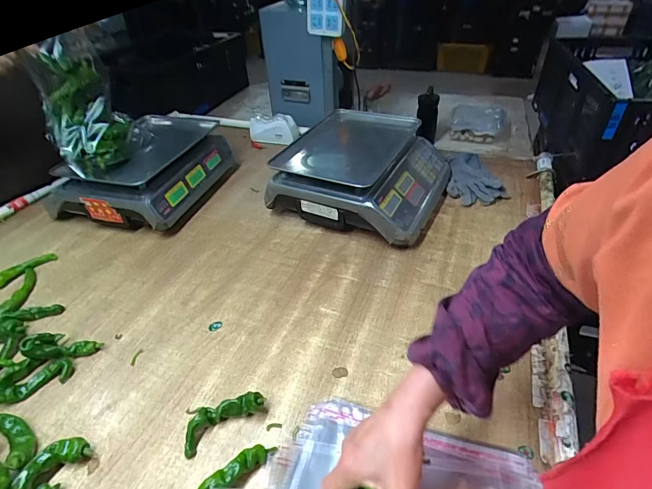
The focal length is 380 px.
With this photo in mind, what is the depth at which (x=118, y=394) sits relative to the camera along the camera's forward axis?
0.551 metres

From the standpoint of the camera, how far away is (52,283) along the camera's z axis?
0.748 m

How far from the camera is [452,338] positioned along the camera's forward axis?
34.3 cm

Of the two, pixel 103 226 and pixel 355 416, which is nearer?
pixel 355 416

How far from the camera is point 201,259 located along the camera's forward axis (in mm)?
776

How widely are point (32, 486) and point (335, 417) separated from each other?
36.8cm

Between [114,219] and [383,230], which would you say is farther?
[114,219]

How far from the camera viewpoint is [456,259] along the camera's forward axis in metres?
0.726

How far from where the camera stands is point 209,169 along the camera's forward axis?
0.969 m

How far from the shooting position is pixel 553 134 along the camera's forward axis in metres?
1.123

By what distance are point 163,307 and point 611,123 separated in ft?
3.256

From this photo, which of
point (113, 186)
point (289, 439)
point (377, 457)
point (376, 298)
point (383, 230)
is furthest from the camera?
point (113, 186)

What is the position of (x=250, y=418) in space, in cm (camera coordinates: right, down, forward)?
(-10.0, 23.1, 50.7)

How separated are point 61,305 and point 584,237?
0.795 m

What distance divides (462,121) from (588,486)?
3.852 feet

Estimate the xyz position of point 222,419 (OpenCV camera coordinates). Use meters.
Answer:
(-0.136, 0.230, 0.502)

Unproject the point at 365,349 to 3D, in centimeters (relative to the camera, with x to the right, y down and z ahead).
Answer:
(6.1, 16.0, 58.3)

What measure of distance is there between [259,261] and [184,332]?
20.0 centimetres

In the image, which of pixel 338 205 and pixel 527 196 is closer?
pixel 338 205

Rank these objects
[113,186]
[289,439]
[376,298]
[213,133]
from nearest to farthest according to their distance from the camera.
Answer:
[289,439], [376,298], [113,186], [213,133]

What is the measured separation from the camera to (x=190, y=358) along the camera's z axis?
591mm

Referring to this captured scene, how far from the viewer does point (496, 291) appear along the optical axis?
0.360 m

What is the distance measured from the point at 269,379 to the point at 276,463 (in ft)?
0.391
